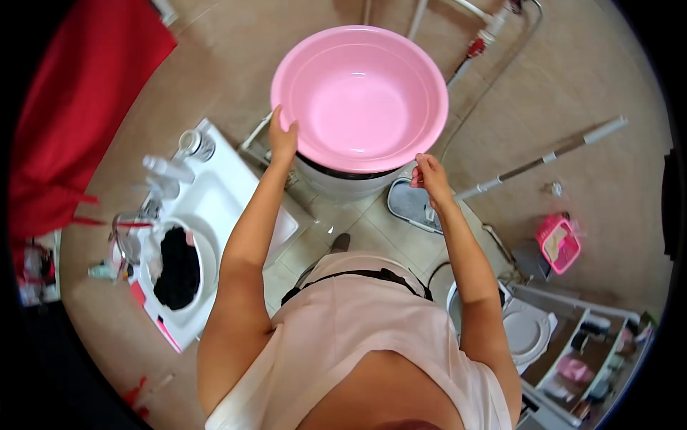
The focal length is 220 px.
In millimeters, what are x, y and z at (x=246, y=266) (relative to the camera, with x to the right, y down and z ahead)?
(-164, 106, 331)

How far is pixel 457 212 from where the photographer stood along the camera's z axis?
395mm

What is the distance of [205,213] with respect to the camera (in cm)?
72.5

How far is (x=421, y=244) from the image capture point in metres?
1.369

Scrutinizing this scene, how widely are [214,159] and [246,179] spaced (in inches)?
5.76

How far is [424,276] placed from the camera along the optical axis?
1.402m

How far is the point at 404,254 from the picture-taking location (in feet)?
4.613

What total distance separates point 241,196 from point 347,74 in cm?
50.1

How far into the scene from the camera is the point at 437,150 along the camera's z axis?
1232mm

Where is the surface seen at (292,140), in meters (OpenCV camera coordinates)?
(-0.113, -0.136, 0.458)

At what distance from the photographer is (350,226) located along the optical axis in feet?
4.581

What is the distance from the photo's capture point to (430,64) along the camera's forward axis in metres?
0.490

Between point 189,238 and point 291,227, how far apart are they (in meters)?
0.350

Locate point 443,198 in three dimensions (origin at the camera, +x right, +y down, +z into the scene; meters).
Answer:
(0.202, -0.009, 0.414)

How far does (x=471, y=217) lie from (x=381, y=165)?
1.338 metres

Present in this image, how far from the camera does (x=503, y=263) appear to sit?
139.8cm
